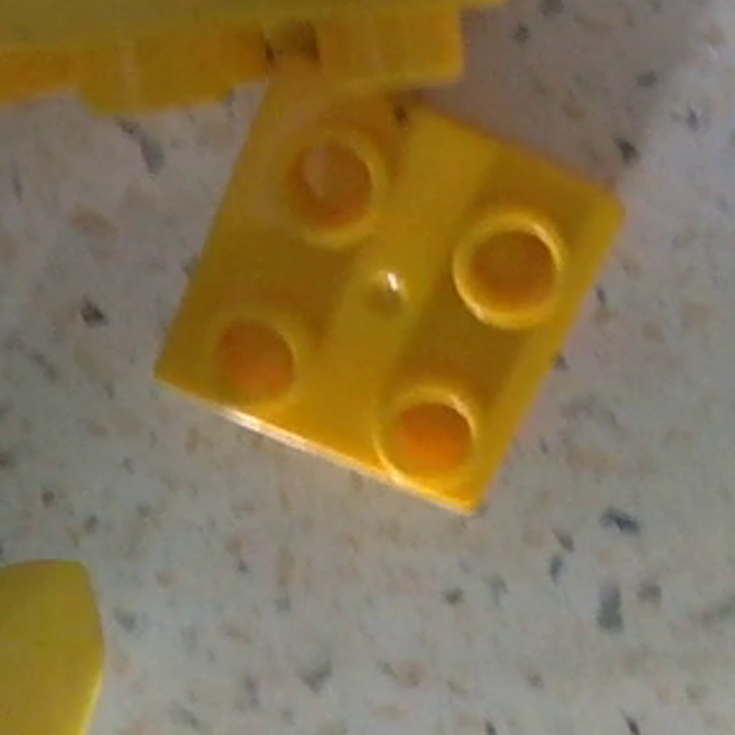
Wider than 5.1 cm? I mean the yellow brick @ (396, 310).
No.

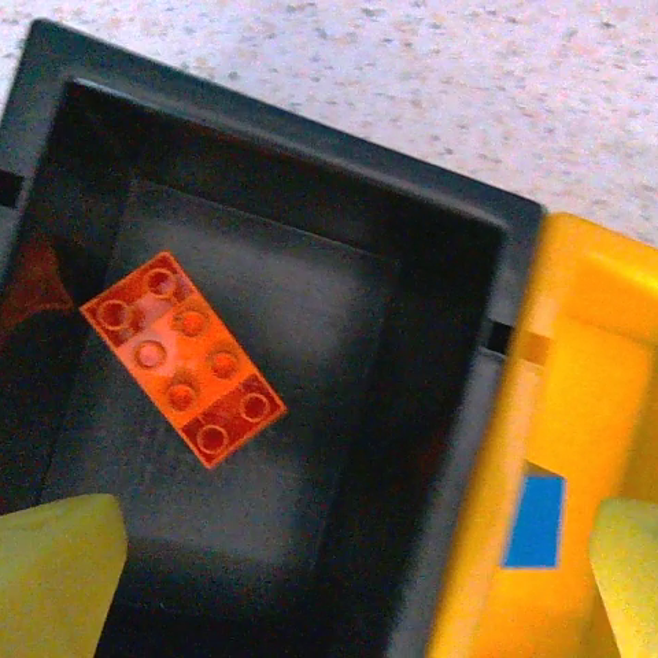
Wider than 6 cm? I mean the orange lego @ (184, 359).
No.

